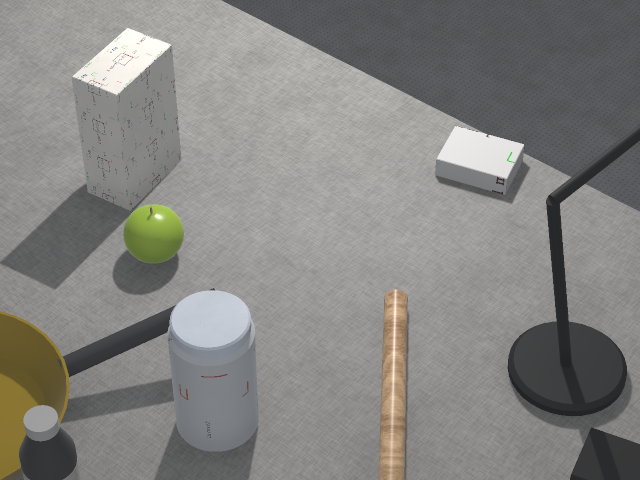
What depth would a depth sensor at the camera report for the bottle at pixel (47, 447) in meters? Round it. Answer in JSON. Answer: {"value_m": 1.4}
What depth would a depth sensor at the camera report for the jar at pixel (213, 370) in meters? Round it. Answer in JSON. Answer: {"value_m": 1.4}
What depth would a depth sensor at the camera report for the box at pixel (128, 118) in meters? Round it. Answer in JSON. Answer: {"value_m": 1.7}
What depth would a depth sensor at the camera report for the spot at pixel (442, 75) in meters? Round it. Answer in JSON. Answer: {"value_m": 3.4}
